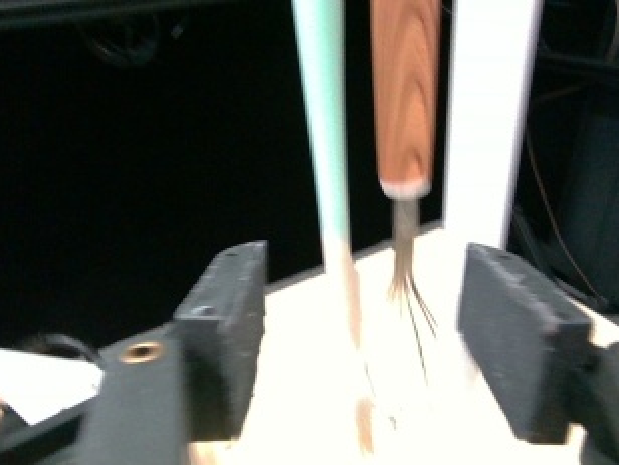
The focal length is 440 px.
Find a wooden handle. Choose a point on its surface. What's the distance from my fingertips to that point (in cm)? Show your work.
Where the fingertips would meet: pixel (355, 267), depth ≈ 11.2 cm
Wooden handle: pixel (408, 25), depth ≈ 12.9 cm
Ahead = object depth - fingertip depth = 12.9 - 11.2 = 1.7 cm
Right of the fingertips ≈ 1.7 cm
Down from the fingertips ≈ -7.1 cm
Distance = √(ahead² + right² + down²) = √(1.7² + 1.7² + (-7.1)²) = 7.5 cm
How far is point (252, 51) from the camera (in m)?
1.01
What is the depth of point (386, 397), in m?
0.43
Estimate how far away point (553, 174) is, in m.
1.36
